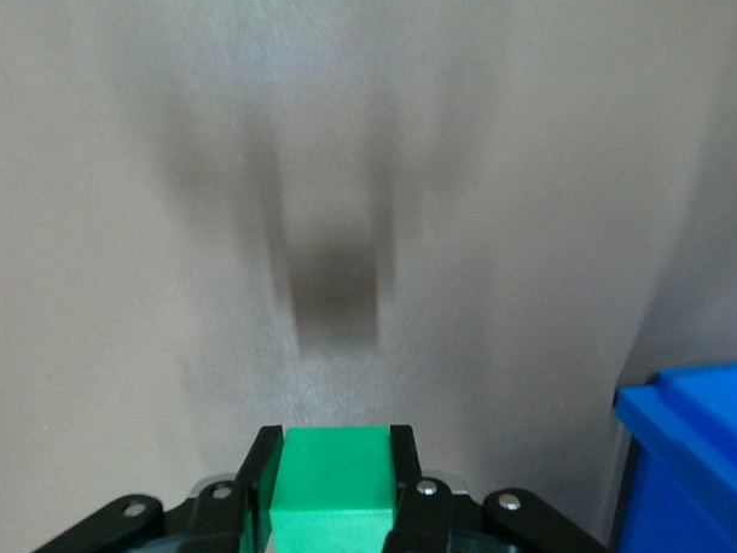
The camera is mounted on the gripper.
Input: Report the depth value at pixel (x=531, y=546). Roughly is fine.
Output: Approximately 4in
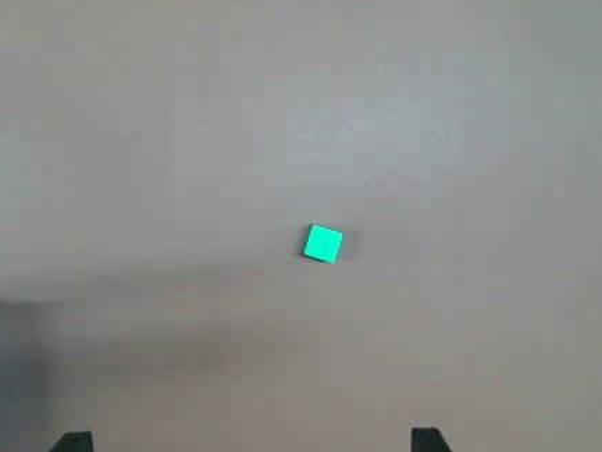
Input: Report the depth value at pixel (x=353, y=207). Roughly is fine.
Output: Approximately 25in
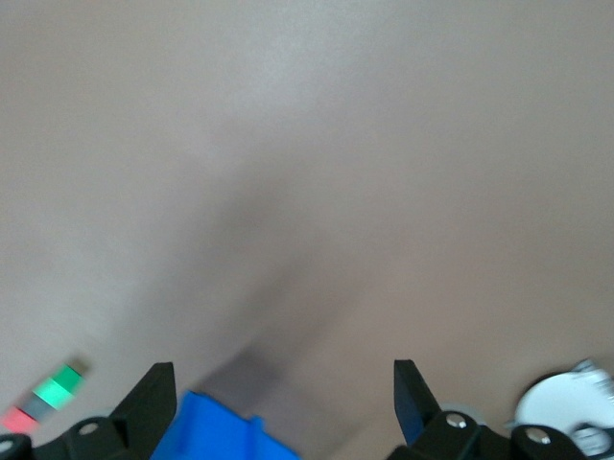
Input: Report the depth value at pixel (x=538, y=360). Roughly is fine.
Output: Approximately 26in
